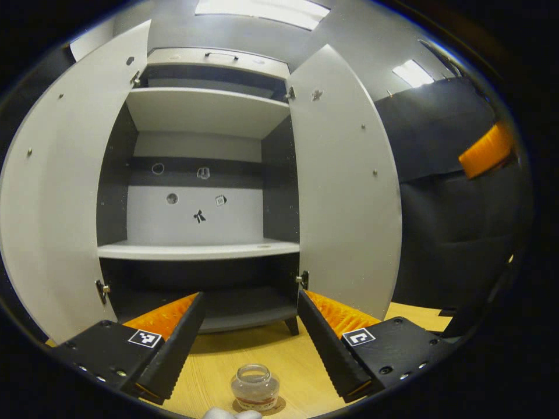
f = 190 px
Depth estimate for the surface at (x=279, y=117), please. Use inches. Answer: It's about 22.5 inches away.
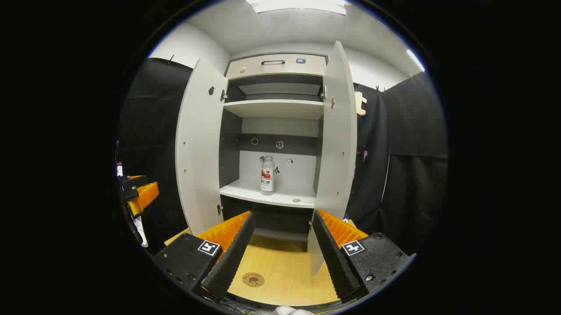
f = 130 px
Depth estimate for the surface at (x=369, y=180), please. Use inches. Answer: It's about 36.2 inches away.
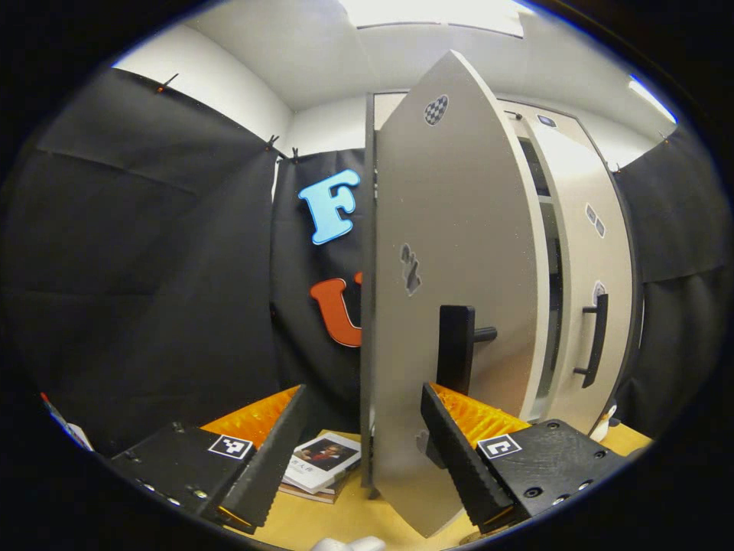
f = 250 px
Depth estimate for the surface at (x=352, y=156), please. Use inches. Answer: It's about 41.1 inches away.
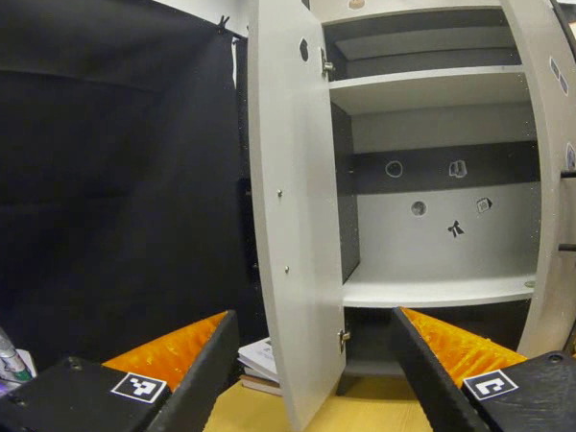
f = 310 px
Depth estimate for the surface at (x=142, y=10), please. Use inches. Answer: It's about 30.7 inches away.
